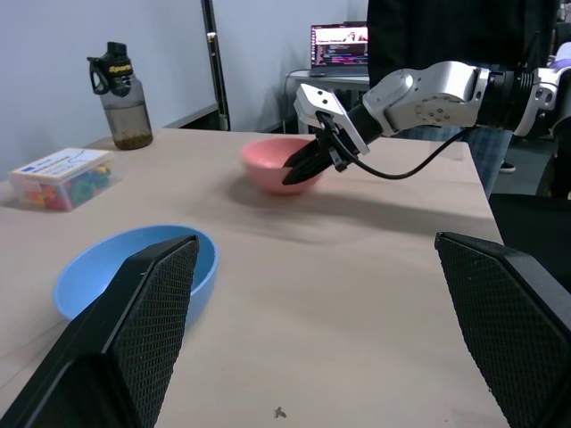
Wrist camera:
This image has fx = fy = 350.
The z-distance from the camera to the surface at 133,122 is seventy-nine centimetres.
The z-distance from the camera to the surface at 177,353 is eight centimetres.
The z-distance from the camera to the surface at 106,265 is thirty-four centimetres.
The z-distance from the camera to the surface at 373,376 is twenty-seven centimetres.
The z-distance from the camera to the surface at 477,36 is eighty-seven centimetres.
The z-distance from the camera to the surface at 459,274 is nine centimetres.
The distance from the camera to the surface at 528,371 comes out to six centimetres.
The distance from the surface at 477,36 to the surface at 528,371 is one hundred four centimetres.
